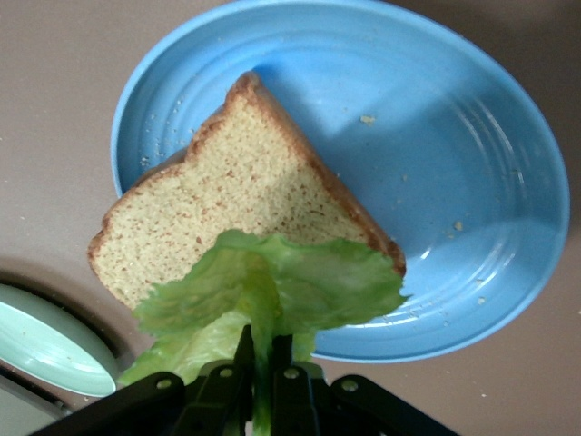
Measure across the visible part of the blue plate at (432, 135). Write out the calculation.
True size ≈ 17.2 cm
Edge pixels: (182, 26), (525, 305)
Apparent size = √((525 - 182)² + (305 - 26)²) = 442 px
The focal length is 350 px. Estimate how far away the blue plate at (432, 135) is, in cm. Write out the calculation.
Depth = focal length × true size / apparent size = 350 × 17.2 / 442 = 13.6 cm
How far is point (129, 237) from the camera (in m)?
0.169
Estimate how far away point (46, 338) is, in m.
0.398
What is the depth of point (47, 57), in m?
0.171
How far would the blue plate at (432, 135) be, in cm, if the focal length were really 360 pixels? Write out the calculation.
Depth = focal length × true size / apparent size = 360 × 17.2 / 442 = 14.0 cm
